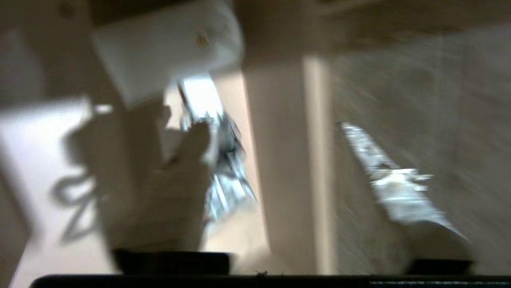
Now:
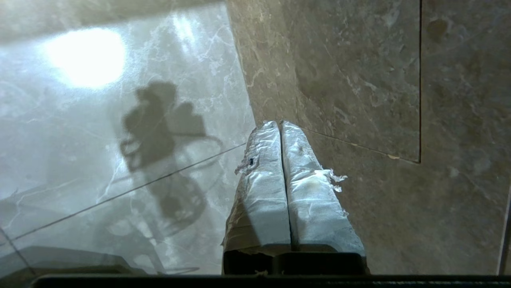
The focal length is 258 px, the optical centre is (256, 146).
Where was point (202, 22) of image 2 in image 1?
hidden
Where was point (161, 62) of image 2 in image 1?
hidden
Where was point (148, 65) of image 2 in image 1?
hidden
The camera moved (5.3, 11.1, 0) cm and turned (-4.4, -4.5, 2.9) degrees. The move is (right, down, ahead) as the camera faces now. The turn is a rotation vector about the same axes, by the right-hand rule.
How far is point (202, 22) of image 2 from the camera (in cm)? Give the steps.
Same point in image 1: hidden, so can't triangulate
Depth: about 57.1 cm
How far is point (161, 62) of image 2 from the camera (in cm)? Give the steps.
Same point in image 1: hidden, so can't triangulate
Depth: about 55.1 cm
